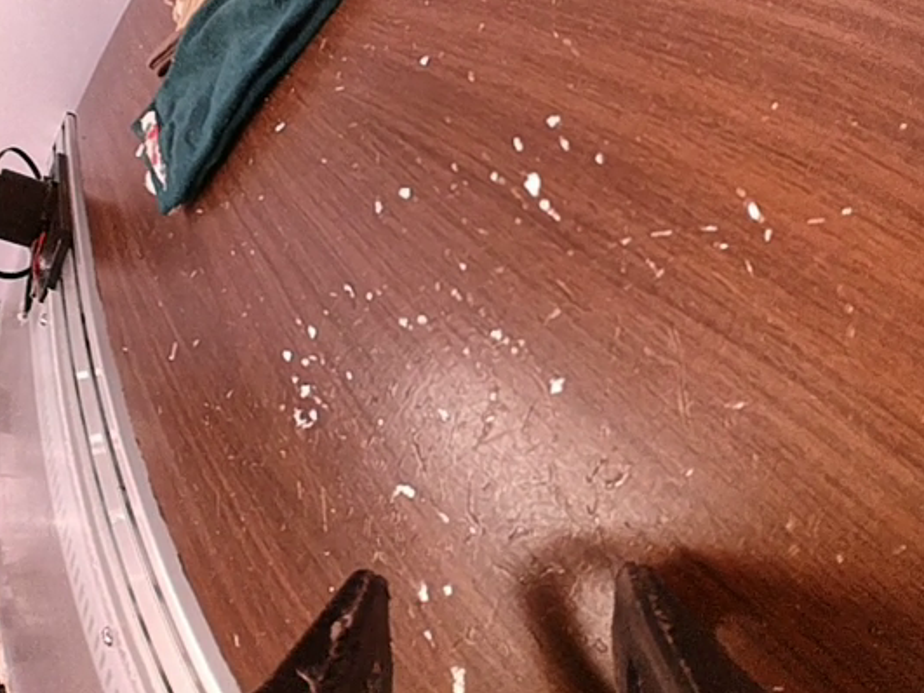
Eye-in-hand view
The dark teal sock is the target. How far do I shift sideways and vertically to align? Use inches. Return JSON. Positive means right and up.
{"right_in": -4.0, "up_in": 3.8}
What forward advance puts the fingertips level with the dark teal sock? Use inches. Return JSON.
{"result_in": 7.0}
